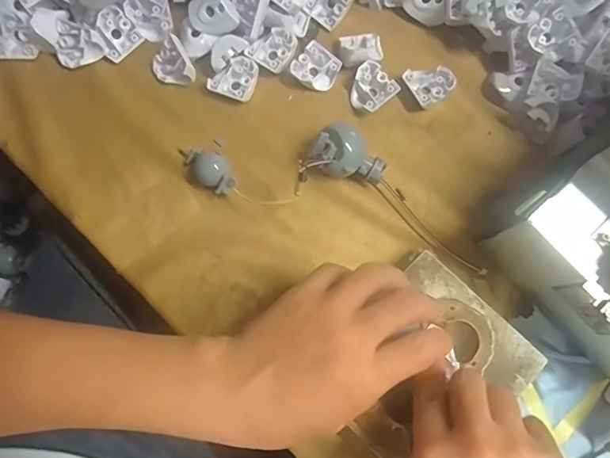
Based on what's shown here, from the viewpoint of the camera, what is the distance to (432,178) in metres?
0.34

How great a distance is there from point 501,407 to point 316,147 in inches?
7.44

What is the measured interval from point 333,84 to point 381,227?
116mm

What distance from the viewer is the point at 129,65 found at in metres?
0.36

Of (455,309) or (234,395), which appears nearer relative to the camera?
(234,395)

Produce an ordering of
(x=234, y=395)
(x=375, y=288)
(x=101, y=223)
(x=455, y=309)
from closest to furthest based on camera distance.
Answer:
(x=234, y=395) < (x=375, y=288) < (x=455, y=309) < (x=101, y=223)

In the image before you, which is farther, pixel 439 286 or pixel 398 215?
pixel 398 215

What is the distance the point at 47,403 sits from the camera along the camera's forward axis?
242 millimetres

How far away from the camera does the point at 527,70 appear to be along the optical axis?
35.3 centimetres

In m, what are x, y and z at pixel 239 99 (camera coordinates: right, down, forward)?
(-0.048, -0.095, 0.346)

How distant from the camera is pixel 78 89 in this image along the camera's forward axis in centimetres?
35.4

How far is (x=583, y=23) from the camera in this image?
34.8 cm

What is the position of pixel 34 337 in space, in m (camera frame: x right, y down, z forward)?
(-0.143, 0.057, 0.248)

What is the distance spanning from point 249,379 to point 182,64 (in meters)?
0.23

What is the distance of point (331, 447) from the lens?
0.30m

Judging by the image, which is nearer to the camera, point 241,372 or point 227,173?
point 241,372

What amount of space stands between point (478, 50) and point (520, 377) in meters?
0.25

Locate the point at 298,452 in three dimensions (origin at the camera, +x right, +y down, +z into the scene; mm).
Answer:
(-4, 142, 300)

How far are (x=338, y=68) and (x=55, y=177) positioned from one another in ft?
0.73

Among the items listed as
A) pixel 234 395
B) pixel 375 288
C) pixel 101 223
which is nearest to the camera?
pixel 234 395

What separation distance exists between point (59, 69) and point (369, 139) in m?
0.24

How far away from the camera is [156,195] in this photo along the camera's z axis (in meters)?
0.34

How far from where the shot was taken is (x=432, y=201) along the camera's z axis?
1.117 ft
